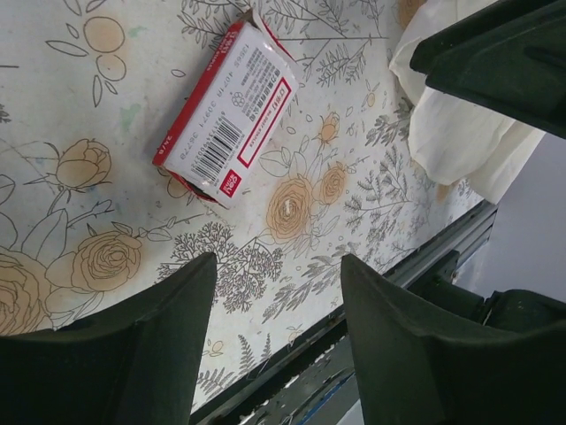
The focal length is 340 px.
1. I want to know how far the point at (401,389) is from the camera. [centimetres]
Roughly 7.5 centimetres.
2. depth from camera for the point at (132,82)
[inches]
Roughly 4.9 inches.
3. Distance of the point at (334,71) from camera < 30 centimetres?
Yes.
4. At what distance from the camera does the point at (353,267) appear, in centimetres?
Roughly 12.6 centimetres.
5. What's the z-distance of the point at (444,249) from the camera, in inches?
Roughly 18.2 inches.
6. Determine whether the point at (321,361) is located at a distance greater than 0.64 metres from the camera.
No.
